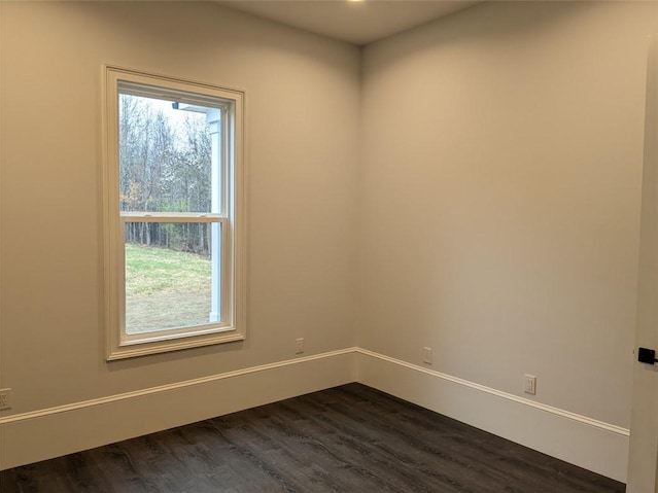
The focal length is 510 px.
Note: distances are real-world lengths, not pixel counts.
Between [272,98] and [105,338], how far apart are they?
1986mm

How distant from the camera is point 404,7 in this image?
11.3 feet

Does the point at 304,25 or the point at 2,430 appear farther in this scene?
the point at 304,25

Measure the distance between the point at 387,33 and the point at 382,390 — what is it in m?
2.80

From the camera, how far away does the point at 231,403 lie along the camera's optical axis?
3.61m

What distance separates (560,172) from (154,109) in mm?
2522

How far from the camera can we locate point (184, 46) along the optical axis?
3.30 meters

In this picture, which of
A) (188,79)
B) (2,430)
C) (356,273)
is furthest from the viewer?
(356,273)

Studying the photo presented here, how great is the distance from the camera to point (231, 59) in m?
3.51

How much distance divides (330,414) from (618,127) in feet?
8.36

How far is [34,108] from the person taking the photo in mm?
2797

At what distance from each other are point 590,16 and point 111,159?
2.83 meters

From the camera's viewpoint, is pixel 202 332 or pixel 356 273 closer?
pixel 202 332

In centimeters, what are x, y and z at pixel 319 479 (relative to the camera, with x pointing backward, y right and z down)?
(-275, -5, 125)

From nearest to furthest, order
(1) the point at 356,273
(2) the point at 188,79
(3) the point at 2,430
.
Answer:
(3) the point at 2,430
(2) the point at 188,79
(1) the point at 356,273

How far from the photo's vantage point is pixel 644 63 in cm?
262

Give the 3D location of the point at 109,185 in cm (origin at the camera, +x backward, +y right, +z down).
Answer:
(-304, -130, -36)

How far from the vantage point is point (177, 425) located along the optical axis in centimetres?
336

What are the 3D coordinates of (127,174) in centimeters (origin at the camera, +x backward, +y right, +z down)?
(-320, -126, -45)

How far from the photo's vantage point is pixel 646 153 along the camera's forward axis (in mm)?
2031

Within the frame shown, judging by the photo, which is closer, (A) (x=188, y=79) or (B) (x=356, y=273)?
(A) (x=188, y=79)

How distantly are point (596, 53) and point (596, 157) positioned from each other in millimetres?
571

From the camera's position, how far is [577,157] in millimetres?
2898
